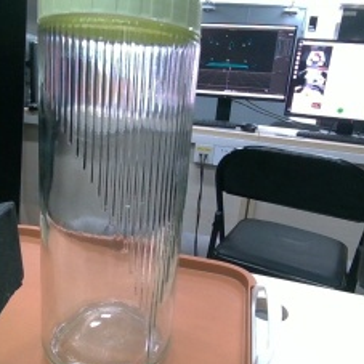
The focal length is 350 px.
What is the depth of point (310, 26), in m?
3.453
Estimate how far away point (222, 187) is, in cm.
104.4
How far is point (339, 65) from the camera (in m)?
1.516
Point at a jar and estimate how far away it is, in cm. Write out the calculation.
Pixel: (116, 199)
Endpoints: (40, 192), (185, 192)
Apparent size = 185 - 40 = 145 px
True size ≈ 7.1 cm
Depth = focal length · true size / apparent size = 350 · 7.1 / 145 = 17.1 cm
